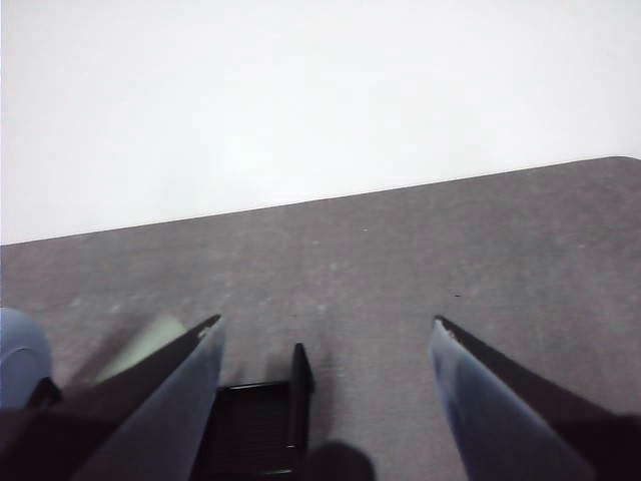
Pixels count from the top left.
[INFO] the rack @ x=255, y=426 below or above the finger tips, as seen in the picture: below
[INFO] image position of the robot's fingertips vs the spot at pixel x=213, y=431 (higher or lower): higher
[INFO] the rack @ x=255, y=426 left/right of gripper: left
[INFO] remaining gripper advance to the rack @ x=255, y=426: 0.282 m
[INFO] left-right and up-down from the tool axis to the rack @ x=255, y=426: left: 0.080 m / down: 0.307 m
